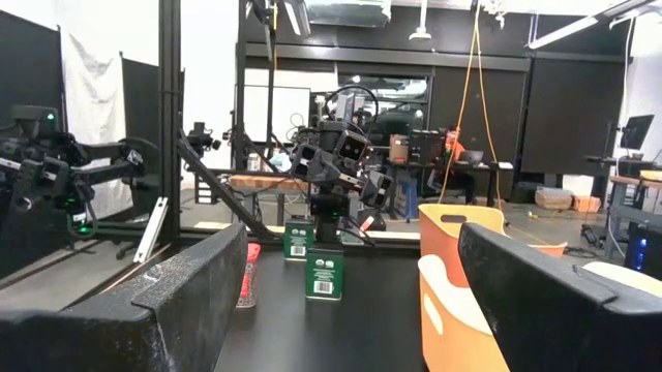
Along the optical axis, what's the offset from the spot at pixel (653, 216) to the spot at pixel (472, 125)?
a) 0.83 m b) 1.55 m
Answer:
b
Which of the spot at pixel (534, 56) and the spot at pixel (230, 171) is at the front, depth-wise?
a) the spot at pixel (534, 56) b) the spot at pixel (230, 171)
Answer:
b
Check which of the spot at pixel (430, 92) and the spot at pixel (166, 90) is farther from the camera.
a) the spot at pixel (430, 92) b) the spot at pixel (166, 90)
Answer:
a
